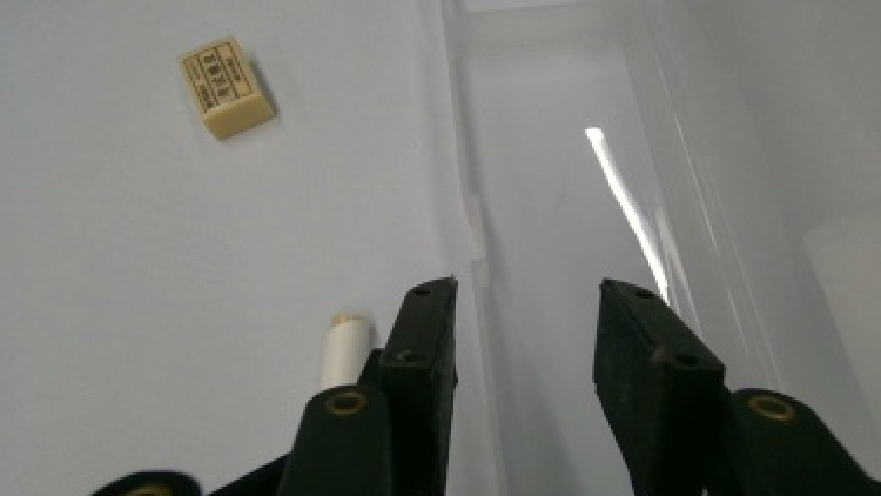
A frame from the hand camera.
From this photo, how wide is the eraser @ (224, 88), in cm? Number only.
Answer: 2.3
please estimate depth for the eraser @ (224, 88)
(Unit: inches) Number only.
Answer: 7.1
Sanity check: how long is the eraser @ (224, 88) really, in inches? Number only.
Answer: 1.4
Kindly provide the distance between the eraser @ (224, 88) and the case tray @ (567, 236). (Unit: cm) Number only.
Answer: 13.2
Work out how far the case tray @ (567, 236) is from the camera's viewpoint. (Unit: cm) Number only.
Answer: 17.1
